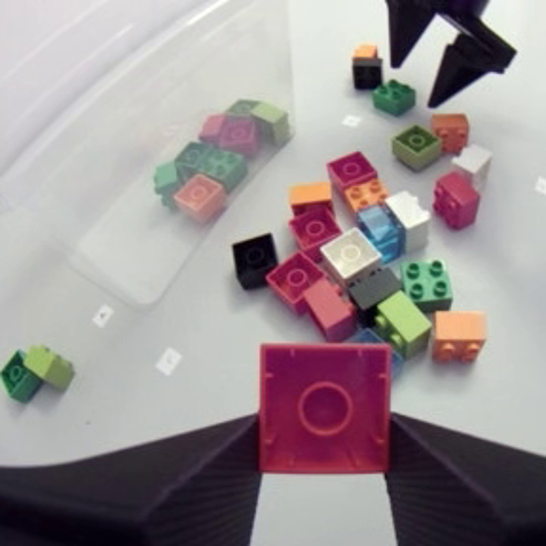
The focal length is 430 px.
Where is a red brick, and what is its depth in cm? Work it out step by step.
Pixel: (325, 402)
Edges: (258, 408), (389, 408)
Span in the image = 389 − 258 = 131 px
Real span ≈ 3.2 cm
Distance = focal length × real span ÷ span in the image = 430 × 3.2 ÷ 131 = 10.5 cm
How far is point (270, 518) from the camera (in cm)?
24.4
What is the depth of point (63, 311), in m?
0.34
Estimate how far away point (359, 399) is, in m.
0.10
